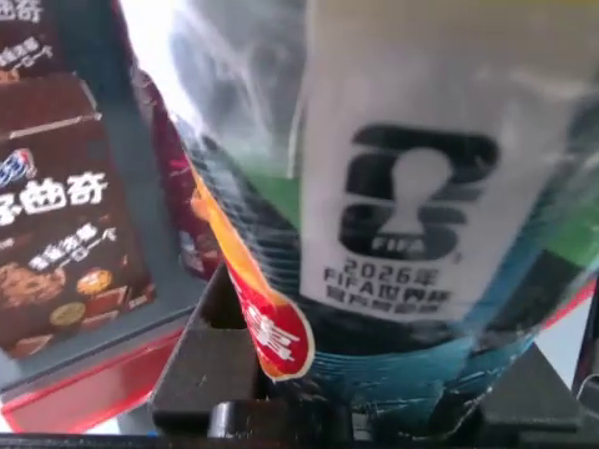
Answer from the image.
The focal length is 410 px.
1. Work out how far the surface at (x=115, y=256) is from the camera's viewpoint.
Approx. 232 mm
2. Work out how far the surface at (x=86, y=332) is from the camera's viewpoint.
Approx. 254 mm
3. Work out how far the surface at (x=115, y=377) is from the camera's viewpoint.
Approx. 252 mm
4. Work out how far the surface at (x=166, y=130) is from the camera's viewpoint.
Approx. 213 mm
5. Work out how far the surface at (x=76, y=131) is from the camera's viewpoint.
Approx. 177 mm
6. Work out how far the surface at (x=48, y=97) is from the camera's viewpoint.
Approx. 180 mm
